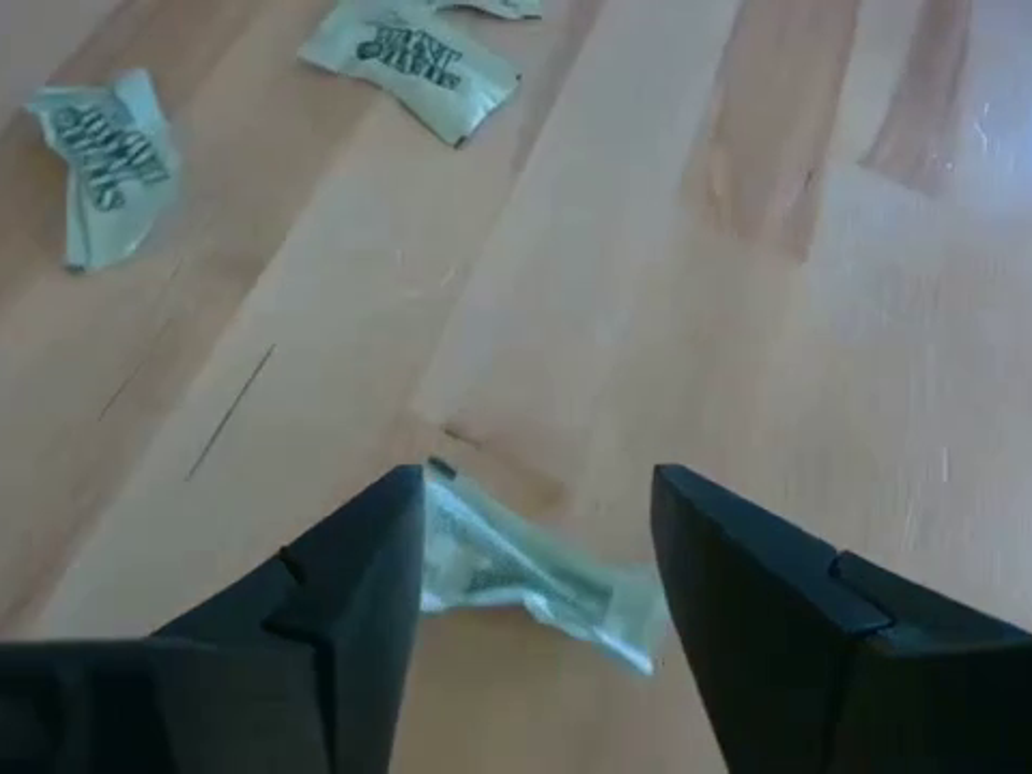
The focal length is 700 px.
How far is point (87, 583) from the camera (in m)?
0.137
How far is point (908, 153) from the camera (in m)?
0.232
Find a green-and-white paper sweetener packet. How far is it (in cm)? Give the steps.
Pixel: (102, 121)
Edge pixels: (69, 179), (175, 152)
Span in pixels = √((175 − 69)² + (179 − 152)²) = 109 px
Actual span ≈ 2.5 cm
Distance from the camera = focal length × actual span / span in pixels = 700 × 2.5 / 109 = 16.1 cm
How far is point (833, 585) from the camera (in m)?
0.070
